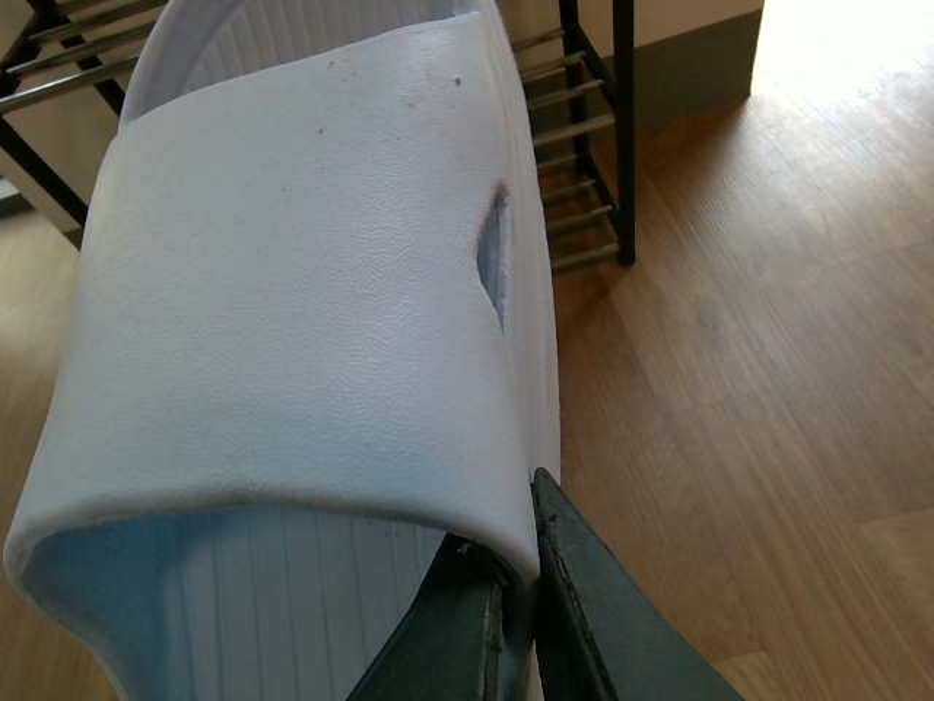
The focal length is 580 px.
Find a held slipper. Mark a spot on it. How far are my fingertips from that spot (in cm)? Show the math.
Where the fingertips would meet: pixel (512, 487), depth ≈ 10.0 cm
Held slipper: pixel (292, 292), depth ≈ 7.9 cm
Ahead = object depth - fingertip depth = 7.9 - 10.0 = -2.1 cm
Right of the fingertips ≈ -3.1 cm
Down from the fingertips ≈ -3.1 cm
Straight-line distance = √(ahead² + right² + down²) = √((-2.1)² + (-3.1)² + (-3.1)²) = 4.9 cm
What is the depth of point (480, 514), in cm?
7.0
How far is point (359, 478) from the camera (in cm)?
6.6
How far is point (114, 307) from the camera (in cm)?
8.5
